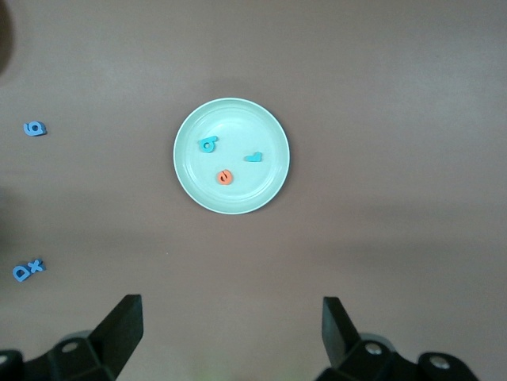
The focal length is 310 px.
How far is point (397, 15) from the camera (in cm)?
49.3
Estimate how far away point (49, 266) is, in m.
0.605
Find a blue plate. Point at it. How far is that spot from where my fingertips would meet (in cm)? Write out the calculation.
Where the fingertips would meet: pixel (235, 303), depth ≈ 16.4 cm
Blue plate: pixel (249, 148), depth ≈ 53.9 cm
Forward = object depth − fingertip depth = 53.9 − 16.4 = 37.5 cm
Right of the fingertips ≈ 0.0 cm
Down from the fingertips ≈ -13.5 cm
Total distance = √(forward² + right² + down²) = √(37.5² + 0.0² + (-13.5)²) = 39.9 cm
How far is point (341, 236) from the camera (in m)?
0.567
